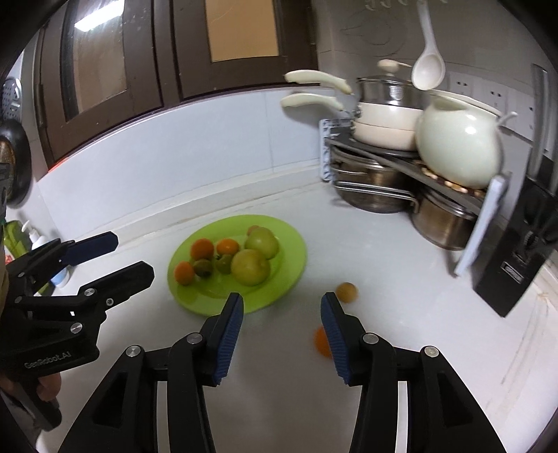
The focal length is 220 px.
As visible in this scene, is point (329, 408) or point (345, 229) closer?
point (329, 408)

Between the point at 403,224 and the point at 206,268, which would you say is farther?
the point at 403,224

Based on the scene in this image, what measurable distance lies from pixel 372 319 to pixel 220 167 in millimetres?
417

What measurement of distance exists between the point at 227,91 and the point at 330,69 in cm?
26.6

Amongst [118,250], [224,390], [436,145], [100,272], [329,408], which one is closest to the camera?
[329,408]

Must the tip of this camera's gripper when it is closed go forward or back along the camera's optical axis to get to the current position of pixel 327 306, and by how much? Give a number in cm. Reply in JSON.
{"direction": "back", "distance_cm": 2.4}

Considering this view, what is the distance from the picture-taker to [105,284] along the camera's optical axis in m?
0.089

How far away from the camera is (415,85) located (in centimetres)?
25.5

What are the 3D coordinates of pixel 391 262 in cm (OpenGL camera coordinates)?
(17.4, -3.7, -30.9)

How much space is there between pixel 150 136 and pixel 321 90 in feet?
1.321

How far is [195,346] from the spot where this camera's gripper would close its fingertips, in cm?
6.9

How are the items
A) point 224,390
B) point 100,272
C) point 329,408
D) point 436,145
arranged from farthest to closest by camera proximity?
point 100,272 → point 436,145 → point 224,390 → point 329,408

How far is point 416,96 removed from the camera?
0.280 meters

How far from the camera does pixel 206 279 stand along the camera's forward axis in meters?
0.311

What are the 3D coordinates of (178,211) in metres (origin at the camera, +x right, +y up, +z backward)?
(-0.237, 0.064, -0.446)

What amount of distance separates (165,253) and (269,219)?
216 mm

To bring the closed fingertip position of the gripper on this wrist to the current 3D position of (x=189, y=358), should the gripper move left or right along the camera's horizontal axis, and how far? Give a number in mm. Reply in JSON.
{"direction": "left", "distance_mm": 34}

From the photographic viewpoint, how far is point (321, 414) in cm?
15.8

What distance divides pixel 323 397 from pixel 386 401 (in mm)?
172

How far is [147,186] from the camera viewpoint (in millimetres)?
396

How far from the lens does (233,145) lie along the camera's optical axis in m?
0.430

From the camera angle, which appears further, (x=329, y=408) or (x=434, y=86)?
(x=434, y=86)

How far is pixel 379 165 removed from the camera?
0.349 metres

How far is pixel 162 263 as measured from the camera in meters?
0.356

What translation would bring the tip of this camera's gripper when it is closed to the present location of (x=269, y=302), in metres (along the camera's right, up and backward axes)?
(-0.017, -0.040, -0.125)

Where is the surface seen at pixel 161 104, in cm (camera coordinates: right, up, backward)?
(-27.5, 30.8, -36.1)

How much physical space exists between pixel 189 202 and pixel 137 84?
0.326m
